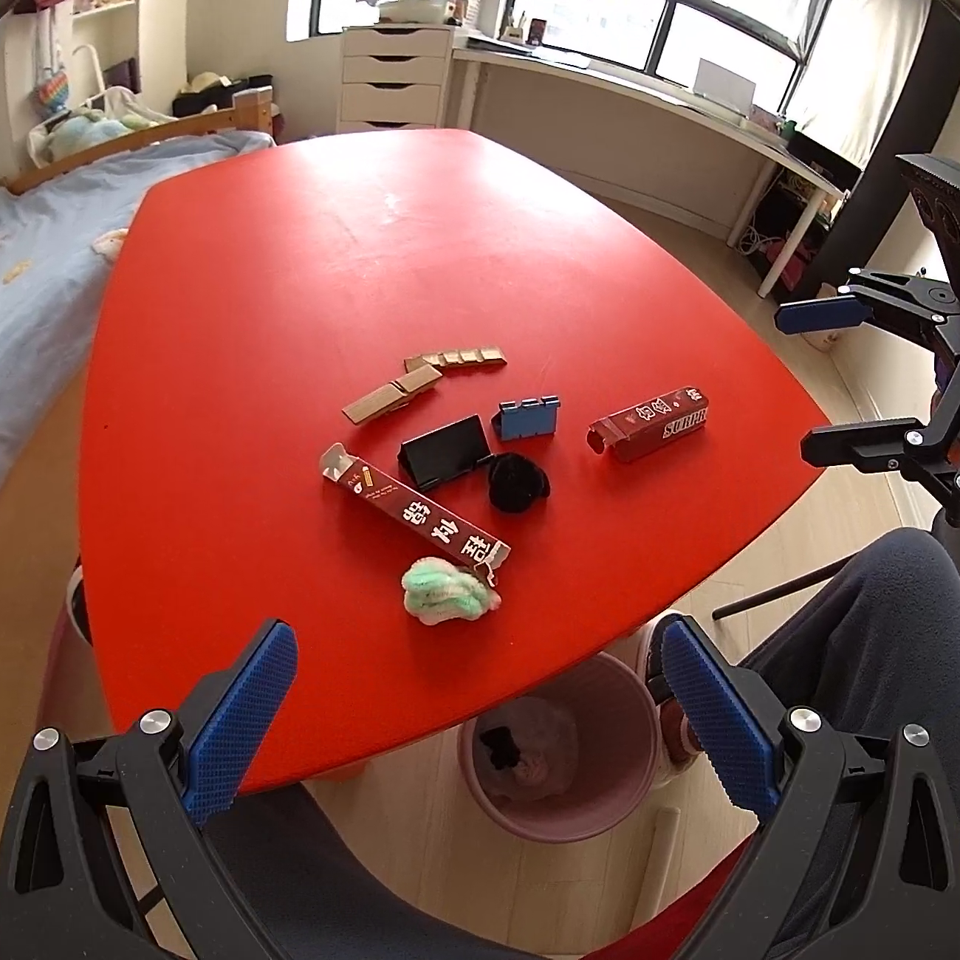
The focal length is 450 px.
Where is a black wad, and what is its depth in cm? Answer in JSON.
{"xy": [516, 482], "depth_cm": 20.1}
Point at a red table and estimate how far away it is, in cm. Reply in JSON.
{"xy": [298, 244], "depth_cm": 31.5}
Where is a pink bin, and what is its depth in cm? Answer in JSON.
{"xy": [560, 754], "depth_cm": 55.2}
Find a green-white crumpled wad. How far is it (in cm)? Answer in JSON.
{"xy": [450, 600], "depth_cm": 16.8}
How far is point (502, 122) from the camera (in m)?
1.447
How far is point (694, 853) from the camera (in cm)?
50.3
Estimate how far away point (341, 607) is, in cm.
17.8
